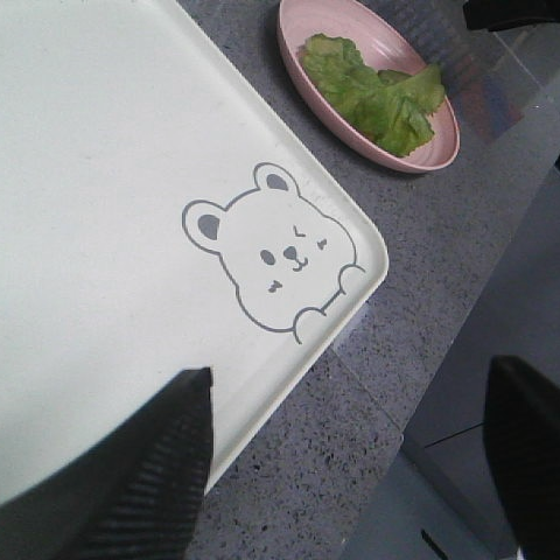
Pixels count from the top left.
- What is the current distance between the fingertips and the lettuce at (371,95), in centimeters? Tell me briefly.
- Measured from the fingertips, the lettuce at (371,95) is 39.5 cm away.
